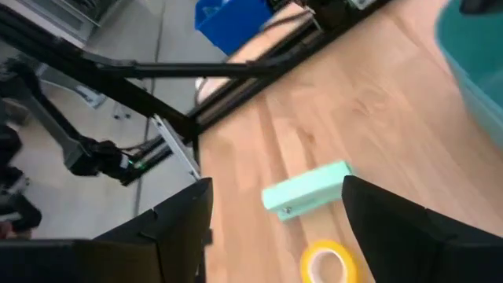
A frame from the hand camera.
> I'd like to know the vertical offset, gripper frame, from my fingers' line to the yellow tape. Round it. Use a full sentence.
For the arm to point straight at the yellow tape, its up/down shift in the gripper's own frame is 17 cm down.
> I'd like to know the vertical offset, gripper frame, from my fingers' line to the mint-green stapler. Round it. Use a full sentence.
For the arm to point straight at the mint-green stapler, its up/down shift in the gripper's own frame is 11 cm down.
> Side offset from my fingertips to the mint-green stapler? Round it. Use a full sentence.
Laterally, the mint-green stapler lies away from the gripper tips by 5 cm to the right.
> How far does the hand have to reach forward to get level with the mint-green stapler? Round it. Use a full sentence.
The mint-green stapler lies ahead of the gripper tips, along the gripper axis, by 17 cm.
